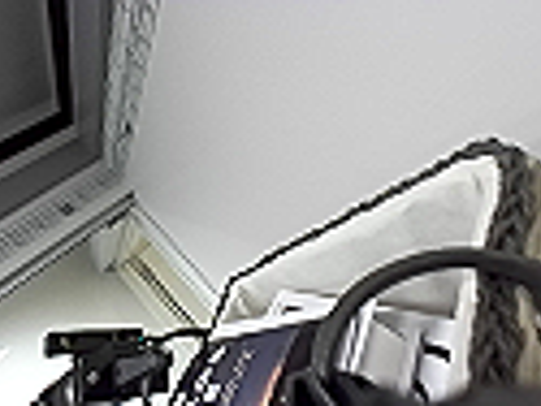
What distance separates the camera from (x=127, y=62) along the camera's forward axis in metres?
1.005

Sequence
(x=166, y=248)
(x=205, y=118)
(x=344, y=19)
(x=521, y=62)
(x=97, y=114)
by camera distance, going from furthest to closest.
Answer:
1. (x=166, y=248)
2. (x=97, y=114)
3. (x=205, y=118)
4. (x=344, y=19)
5. (x=521, y=62)

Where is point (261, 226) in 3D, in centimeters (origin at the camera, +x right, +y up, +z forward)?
(-2.5, -6.8, 106.9)

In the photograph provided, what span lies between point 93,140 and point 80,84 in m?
0.254

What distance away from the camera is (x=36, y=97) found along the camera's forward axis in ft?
4.828

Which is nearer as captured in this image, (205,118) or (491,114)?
(491,114)

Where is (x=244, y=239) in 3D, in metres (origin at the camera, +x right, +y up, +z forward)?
(-0.082, -0.115, 1.179)

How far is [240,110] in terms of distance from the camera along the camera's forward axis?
83.6 centimetres

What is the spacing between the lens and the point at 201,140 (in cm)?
101.0

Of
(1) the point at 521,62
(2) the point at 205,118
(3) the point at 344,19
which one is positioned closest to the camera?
(1) the point at 521,62

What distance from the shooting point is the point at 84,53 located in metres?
1.087

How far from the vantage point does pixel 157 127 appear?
1.118 metres

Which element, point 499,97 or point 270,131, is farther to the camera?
point 270,131

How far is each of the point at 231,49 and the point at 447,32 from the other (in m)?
0.411

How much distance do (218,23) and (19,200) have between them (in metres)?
1.113

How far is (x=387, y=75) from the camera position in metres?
0.568

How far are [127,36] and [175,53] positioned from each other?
156mm

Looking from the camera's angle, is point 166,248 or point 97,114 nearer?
point 97,114

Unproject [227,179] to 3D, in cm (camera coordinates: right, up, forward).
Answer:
(-11.9, 6.5, 103.6)

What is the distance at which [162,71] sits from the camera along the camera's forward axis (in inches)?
37.03

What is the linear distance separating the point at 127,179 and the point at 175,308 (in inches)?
52.23

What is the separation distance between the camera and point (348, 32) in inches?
22.36

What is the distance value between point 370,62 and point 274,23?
0.601 feet
